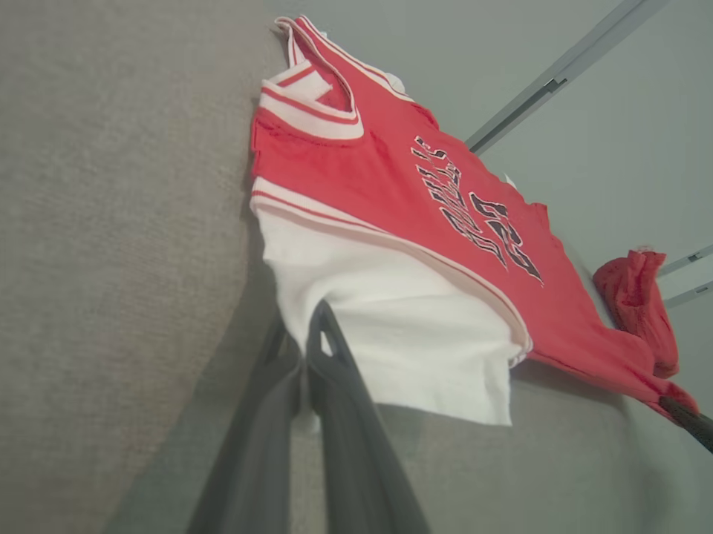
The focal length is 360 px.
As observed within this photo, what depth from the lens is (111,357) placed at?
0.328ft

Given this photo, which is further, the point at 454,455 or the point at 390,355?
the point at 454,455

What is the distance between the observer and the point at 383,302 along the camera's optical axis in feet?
0.504

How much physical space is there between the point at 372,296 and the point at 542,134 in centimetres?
87.0

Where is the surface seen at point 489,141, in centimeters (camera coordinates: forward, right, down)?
(85.9, 29.0, -27.8)

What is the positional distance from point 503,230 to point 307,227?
236 millimetres

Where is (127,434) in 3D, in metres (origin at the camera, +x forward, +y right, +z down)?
(0.096, -0.066, 0.049)

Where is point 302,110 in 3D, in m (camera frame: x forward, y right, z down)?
(0.209, -0.031, -0.089)

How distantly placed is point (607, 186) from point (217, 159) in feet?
3.624

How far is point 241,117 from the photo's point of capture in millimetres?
188

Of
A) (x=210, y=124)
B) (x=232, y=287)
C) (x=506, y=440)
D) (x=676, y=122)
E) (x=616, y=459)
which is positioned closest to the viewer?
(x=232, y=287)

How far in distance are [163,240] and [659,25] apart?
937mm

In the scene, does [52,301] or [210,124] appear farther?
[210,124]

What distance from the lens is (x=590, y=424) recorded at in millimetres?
297

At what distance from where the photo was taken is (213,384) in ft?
0.384

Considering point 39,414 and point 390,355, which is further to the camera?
point 390,355

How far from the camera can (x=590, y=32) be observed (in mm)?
698

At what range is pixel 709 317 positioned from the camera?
1188 millimetres

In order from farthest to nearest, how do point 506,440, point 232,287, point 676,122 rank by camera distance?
point 676,122 → point 506,440 → point 232,287

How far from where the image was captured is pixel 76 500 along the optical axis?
83 millimetres

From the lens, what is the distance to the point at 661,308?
0.495m

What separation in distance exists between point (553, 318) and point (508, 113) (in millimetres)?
641

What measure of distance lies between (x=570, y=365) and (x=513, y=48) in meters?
0.650
